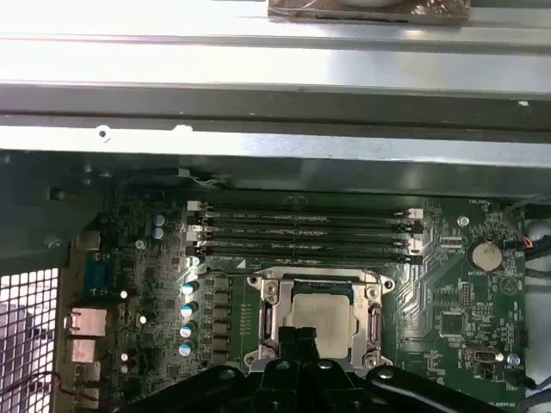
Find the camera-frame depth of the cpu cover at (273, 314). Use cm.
23.2 cm
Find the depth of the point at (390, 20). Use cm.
27.2 cm
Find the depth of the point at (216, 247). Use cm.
24.0 cm
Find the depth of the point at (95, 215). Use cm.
19.6 cm
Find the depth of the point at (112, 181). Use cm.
21.0 cm
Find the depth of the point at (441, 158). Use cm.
9.4 cm
